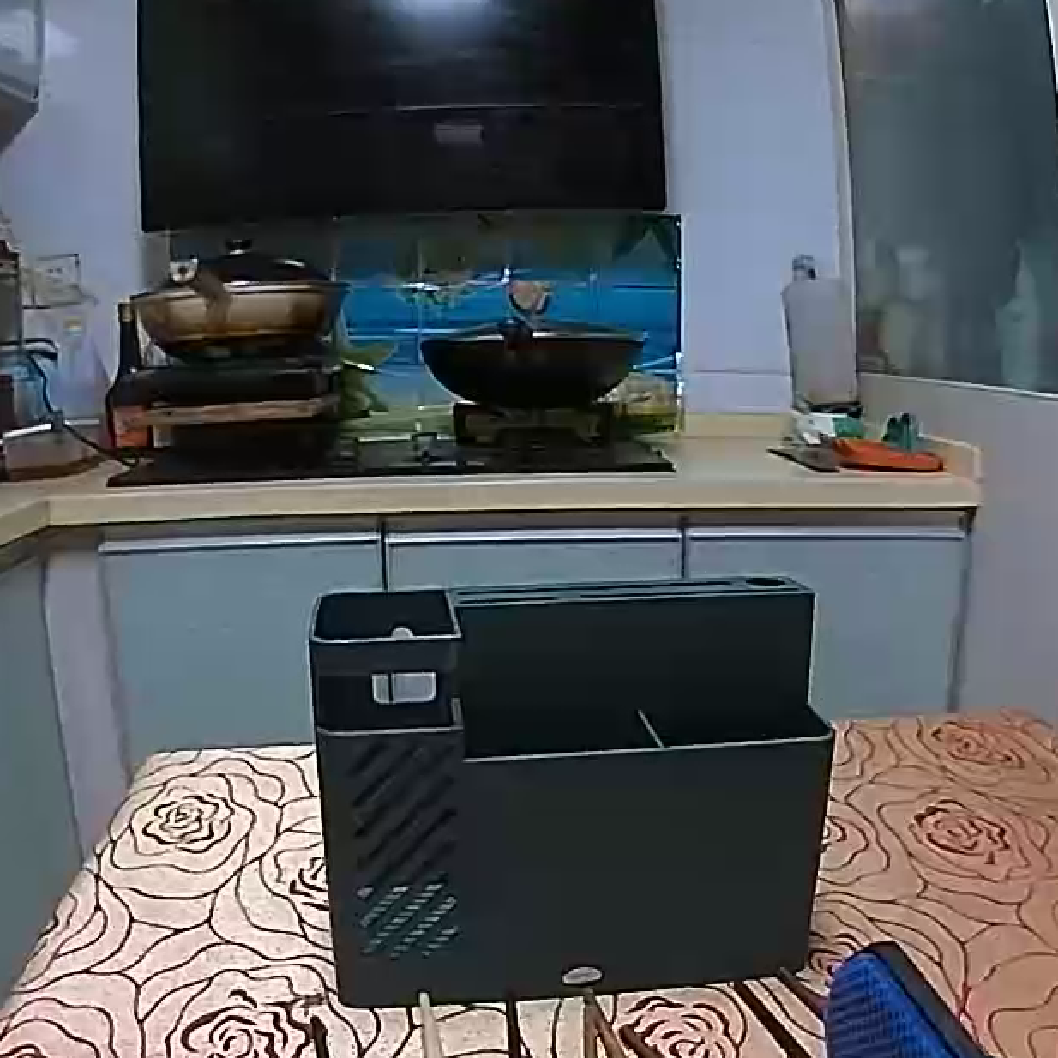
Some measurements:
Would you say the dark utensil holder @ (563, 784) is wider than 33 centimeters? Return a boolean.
False

